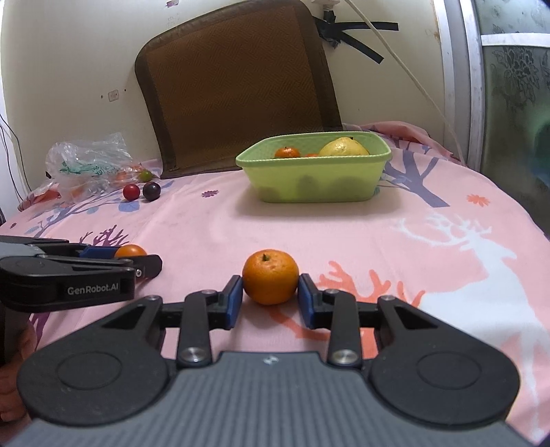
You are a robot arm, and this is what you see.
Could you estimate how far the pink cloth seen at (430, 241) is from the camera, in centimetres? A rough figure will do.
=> ~18 cm.
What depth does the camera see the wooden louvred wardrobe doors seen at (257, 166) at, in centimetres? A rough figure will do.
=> Not in this picture.
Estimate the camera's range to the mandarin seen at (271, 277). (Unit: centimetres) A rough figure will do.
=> ~13 cm.
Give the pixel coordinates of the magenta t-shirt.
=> Not visible.
